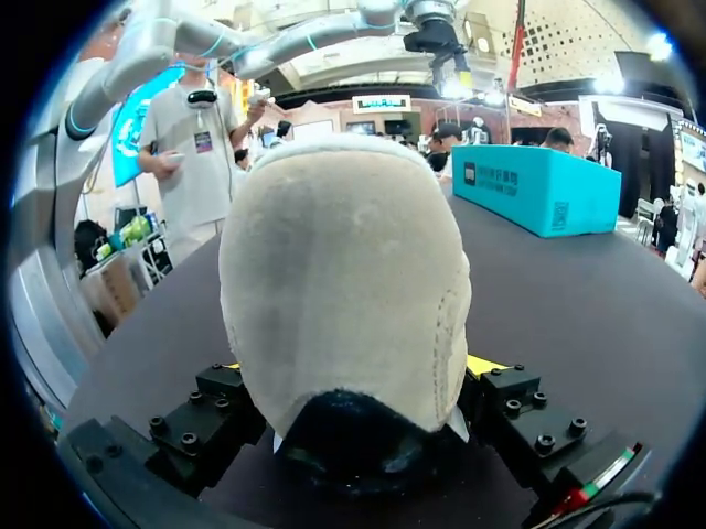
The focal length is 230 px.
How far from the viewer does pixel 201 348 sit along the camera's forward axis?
153 mm

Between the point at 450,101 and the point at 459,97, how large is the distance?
0.945 feet

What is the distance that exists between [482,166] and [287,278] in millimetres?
504

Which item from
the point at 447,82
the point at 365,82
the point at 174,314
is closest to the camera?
the point at 174,314

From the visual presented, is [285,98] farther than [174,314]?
Yes

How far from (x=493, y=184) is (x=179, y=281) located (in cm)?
59.3

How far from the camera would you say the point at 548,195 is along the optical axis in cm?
25.5

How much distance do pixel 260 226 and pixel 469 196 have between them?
0.556m

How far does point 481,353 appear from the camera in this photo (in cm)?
13.3

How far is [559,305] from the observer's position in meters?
0.155

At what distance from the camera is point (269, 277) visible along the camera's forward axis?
50mm

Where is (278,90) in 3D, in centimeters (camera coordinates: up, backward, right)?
(509.1, -471.8, -254.8)

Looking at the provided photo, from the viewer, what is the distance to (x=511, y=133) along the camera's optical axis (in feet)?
13.547

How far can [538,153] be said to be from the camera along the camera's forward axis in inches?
9.75

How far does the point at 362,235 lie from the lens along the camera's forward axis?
0.048 meters

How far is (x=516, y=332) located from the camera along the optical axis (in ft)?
0.467

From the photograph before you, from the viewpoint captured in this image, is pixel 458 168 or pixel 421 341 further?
pixel 458 168

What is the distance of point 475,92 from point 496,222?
21.111 ft

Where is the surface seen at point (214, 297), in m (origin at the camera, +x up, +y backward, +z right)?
(-0.030, -0.228, -0.181)

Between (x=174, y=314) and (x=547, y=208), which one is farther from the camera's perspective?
(x=547, y=208)

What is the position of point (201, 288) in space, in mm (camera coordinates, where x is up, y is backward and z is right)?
(-23, -251, -223)

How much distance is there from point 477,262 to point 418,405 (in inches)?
8.76

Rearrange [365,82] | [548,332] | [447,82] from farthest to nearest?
[365,82] > [447,82] > [548,332]
